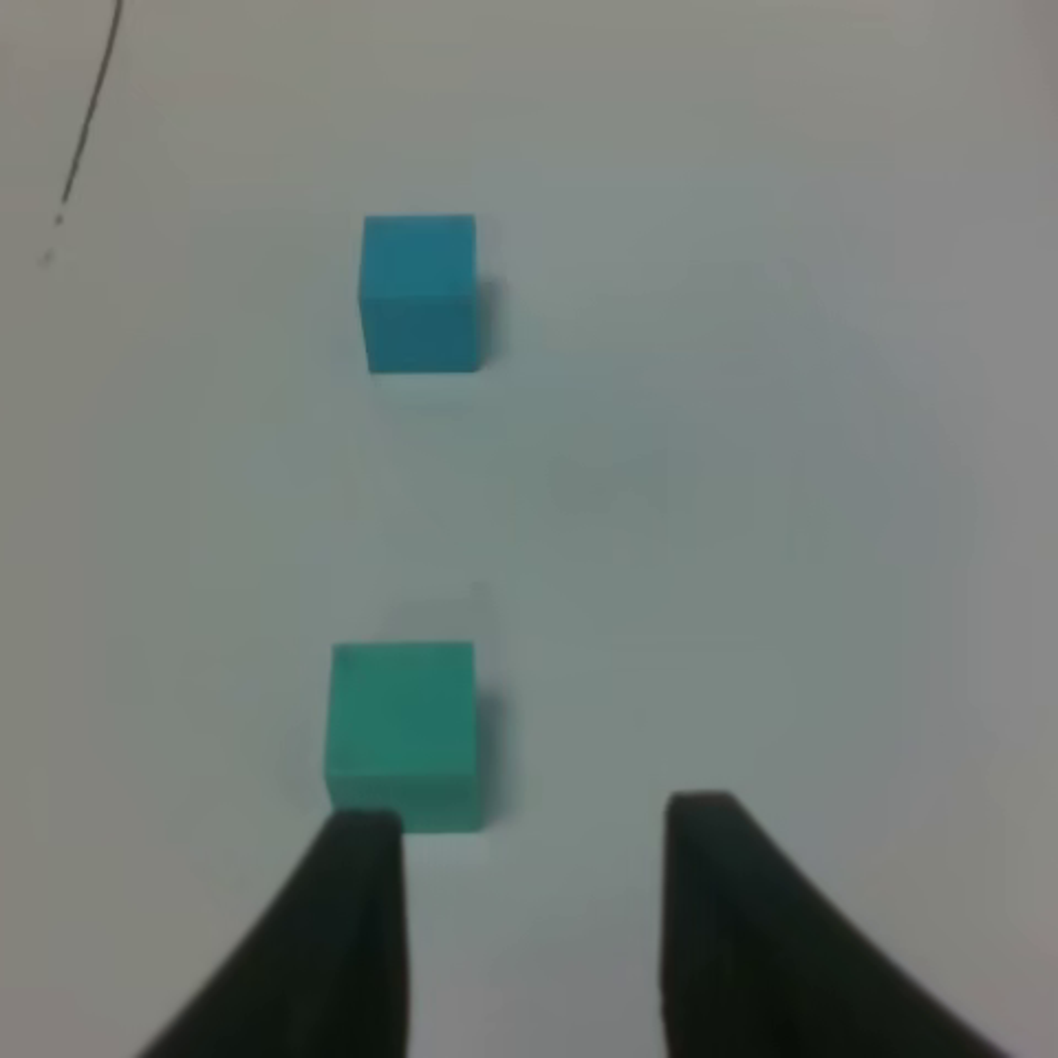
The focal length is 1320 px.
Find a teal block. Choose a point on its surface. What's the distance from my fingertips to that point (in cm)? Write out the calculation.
Where the fingertips would meet: pixel (518, 878), depth ≈ 12.0 cm
Teal block: pixel (402, 735), depth ≈ 35.2 cm
Forward = object depth − fingertip depth = 35.2 − 12.0 = 23.2 cm
Right of the fingertips ≈ -2.2 cm
Down from the fingertips ≈ 2.2 cm
Straight-line distance = √(forward² + right² + down²) = √(23.2² + (-2.2)² + 2.2²) = 23.4 cm
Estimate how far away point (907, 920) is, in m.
0.356
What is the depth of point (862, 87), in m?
0.589
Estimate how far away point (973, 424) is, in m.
0.465
